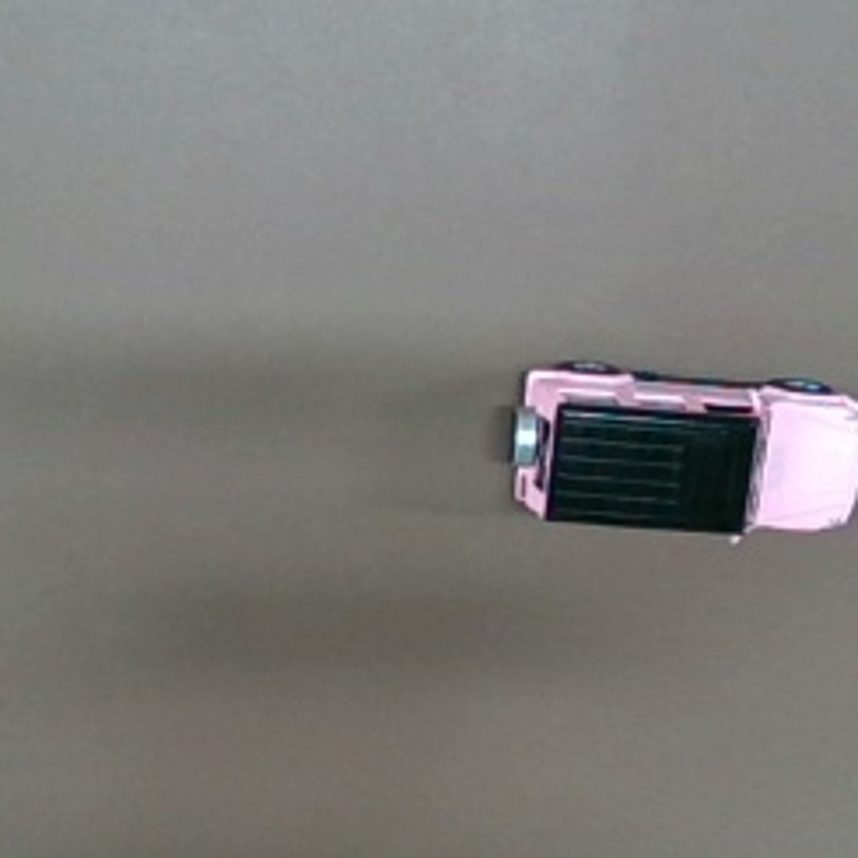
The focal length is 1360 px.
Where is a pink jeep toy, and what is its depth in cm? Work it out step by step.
Location: (653, 453)
Opposite edges: (682, 530), (694, 379)
Apparent size = sqrt((694 - 682)^2 + (530 - 379)^2) = 151 px
Physical size: about 5.3 cm
Distance = focal length * physical size / apparent size = 1360 * 5.3 / 151 = 47.7 cm
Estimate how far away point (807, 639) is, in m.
0.533
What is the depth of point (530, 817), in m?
0.545
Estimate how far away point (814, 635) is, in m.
0.533
